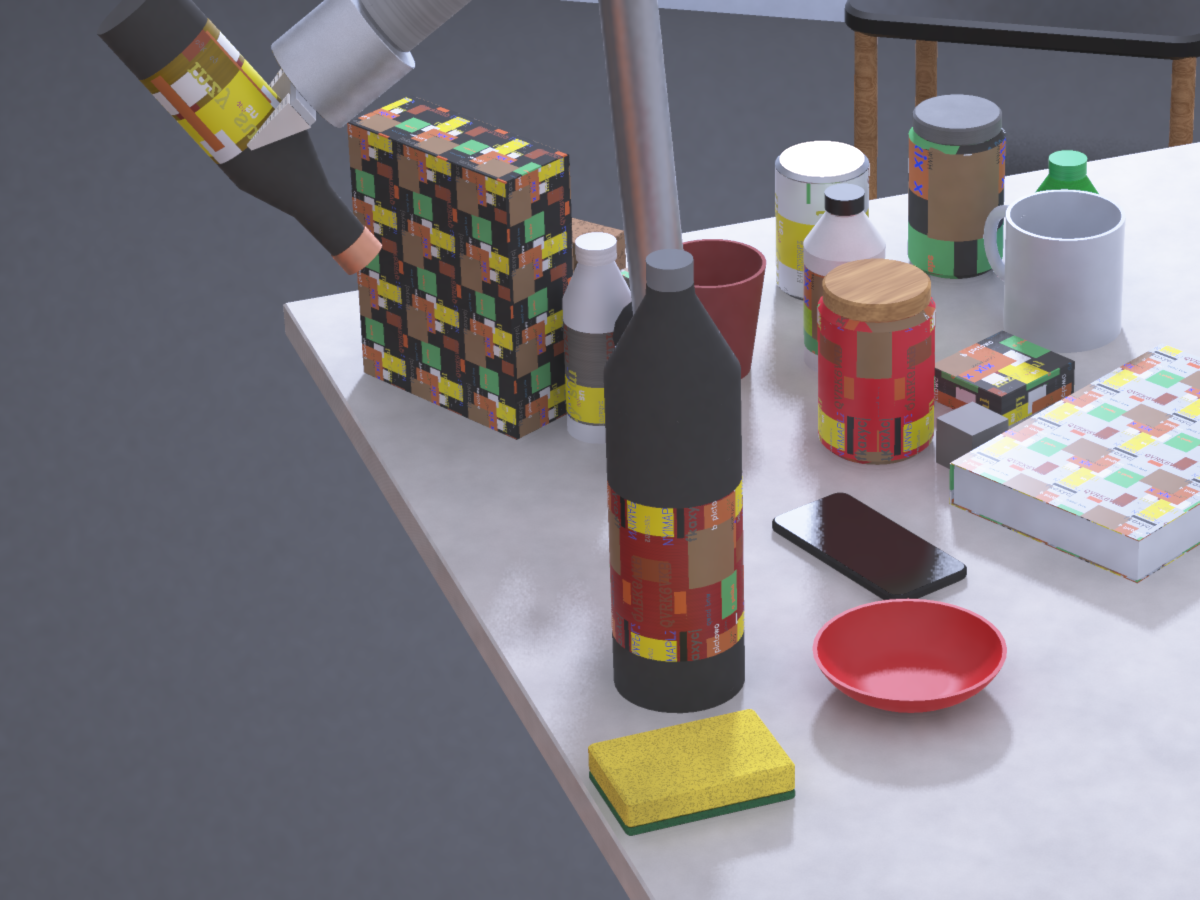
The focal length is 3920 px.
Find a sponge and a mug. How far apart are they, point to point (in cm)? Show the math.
Sponge: pixel (691, 772), depth ≈ 247.0 cm
Mug: pixel (1060, 268), depth ≈ 298.0 cm
Difference in the image plane ≈ 45.0 cm
Depth difference = 298.0 - 247.0 = 51.0 cm
Straight-line distance = √(difference in the image plane² + depth difference²) = √(45.0² + 51.0²) = 68.0 cm
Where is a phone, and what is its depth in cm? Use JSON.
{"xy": [869, 548], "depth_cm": 274.4}
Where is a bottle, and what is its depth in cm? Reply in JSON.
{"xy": [591, 332], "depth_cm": 286.4}
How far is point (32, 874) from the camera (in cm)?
393.4
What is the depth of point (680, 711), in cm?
257.9
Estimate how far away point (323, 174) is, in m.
2.577
